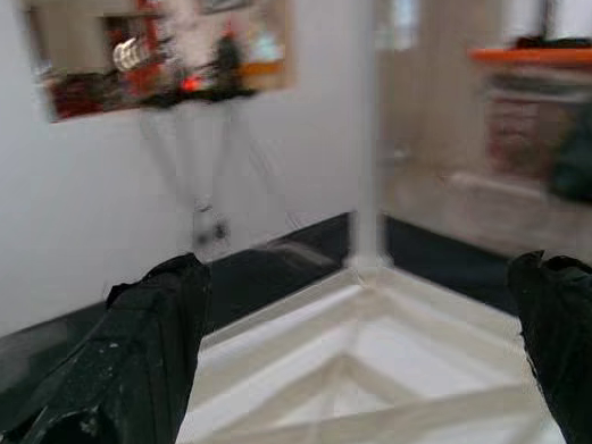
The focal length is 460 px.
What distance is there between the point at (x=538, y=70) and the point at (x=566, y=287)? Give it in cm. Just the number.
100.7

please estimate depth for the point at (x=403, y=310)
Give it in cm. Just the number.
54.2

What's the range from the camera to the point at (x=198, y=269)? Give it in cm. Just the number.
10.0

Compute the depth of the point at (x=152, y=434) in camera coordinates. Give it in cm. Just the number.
7.2

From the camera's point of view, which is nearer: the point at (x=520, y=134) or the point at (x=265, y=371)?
point at (x=265, y=371)

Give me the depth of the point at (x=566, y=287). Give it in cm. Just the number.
7.9

